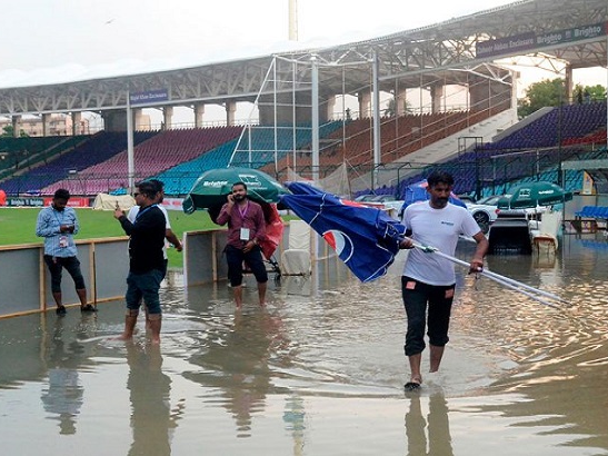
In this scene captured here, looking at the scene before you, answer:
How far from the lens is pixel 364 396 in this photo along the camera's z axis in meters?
7.10

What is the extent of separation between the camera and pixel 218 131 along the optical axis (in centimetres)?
6954

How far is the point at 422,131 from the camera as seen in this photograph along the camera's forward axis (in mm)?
57271

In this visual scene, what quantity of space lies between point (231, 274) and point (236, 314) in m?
0.71

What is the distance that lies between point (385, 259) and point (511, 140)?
44585 mm

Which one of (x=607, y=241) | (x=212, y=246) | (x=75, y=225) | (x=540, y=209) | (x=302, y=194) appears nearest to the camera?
(x=302, y=194)

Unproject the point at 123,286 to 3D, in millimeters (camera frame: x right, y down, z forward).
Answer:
(-2599, 843, 13253)

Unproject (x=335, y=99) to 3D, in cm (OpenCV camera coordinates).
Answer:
(219, -905, 6534)

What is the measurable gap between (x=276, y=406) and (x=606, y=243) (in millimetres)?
19475

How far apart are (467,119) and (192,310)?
46.8 meters

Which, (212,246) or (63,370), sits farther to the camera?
(212,246)

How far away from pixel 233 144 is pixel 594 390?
5812 centimetres

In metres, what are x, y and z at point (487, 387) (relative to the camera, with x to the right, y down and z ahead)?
(1.45, 1.26, 7.40)

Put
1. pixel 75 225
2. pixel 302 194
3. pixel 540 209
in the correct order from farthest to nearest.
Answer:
pixel 540 209, pixel 75 225, pixel 302 194

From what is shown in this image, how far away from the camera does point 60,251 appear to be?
37.7ft

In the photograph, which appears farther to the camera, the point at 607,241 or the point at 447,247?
the point at 607,241

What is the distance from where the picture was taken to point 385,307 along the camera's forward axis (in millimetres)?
12134

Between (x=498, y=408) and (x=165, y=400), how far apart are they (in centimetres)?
246

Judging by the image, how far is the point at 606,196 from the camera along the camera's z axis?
3062 cm

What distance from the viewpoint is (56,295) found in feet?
38.0

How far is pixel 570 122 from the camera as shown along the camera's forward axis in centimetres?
5057

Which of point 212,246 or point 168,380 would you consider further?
point 212,246

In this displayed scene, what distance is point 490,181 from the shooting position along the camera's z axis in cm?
4007
